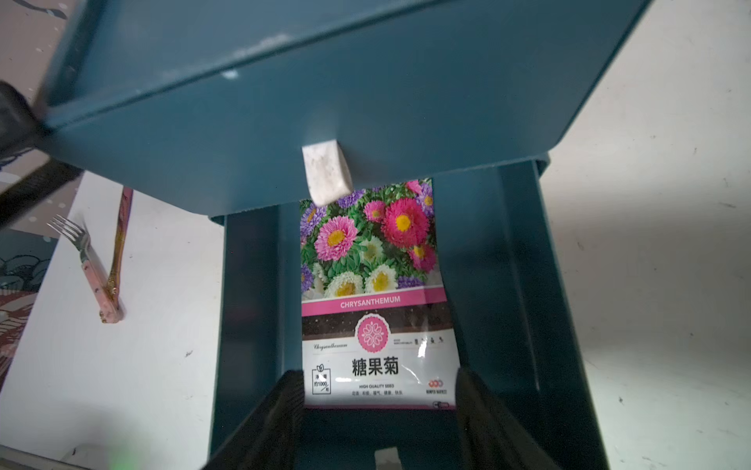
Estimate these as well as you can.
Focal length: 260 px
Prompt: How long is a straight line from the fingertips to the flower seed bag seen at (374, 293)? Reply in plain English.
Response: The gap from the gripper tips to the flower seed bag seen at (374, 293) is around 8.4cm.

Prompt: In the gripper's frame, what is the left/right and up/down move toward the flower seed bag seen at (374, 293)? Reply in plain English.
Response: To center the flower seed bag seen at (374, 293) on the tool axis, the gripper moves 0.2cm to the left and 2.6cm down.

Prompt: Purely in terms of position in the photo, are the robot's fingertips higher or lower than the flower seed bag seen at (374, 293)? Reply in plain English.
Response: In the photo, the robot's fingertips appear lower than the flower seed bag seen at (374, 293).

